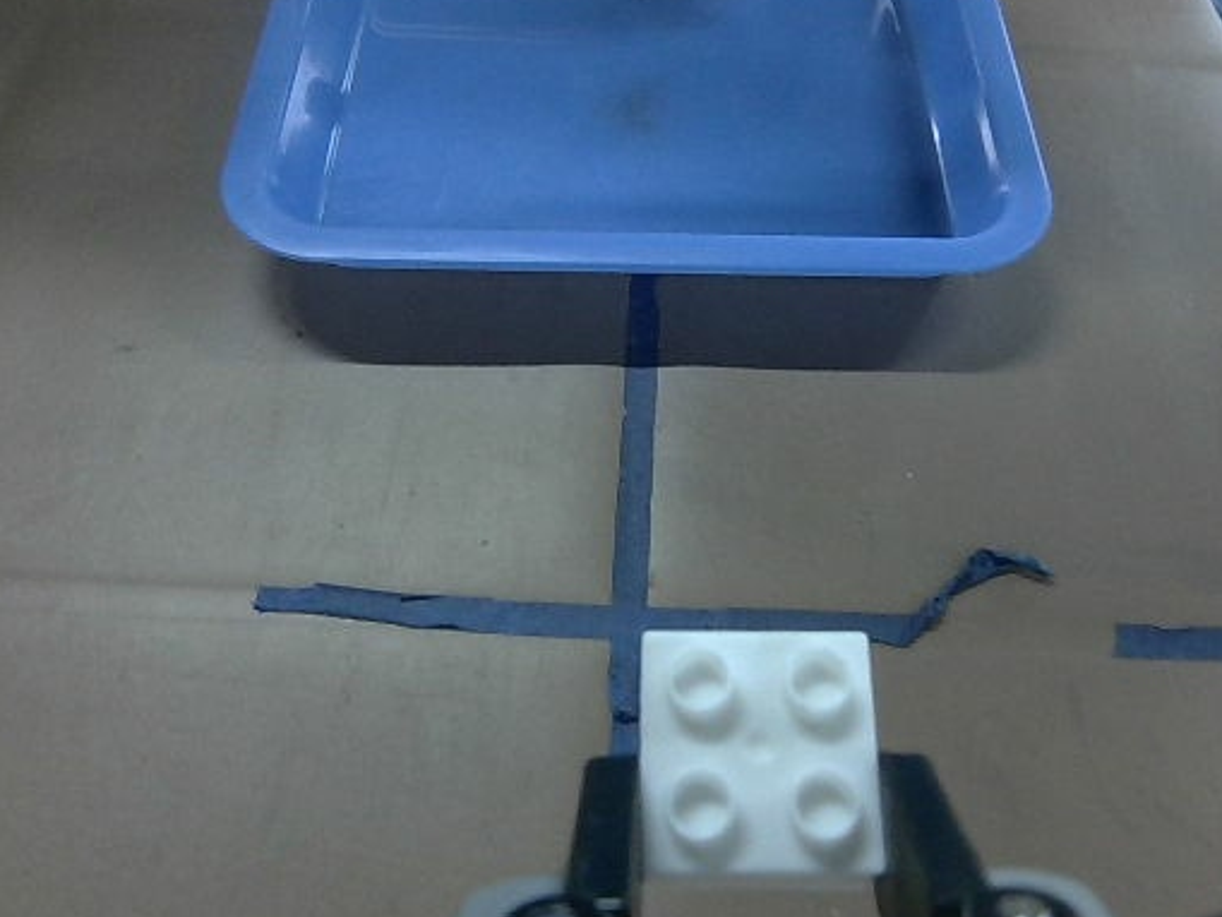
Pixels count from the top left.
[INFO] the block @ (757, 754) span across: 30 millimetres
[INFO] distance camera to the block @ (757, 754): 146 millimetres
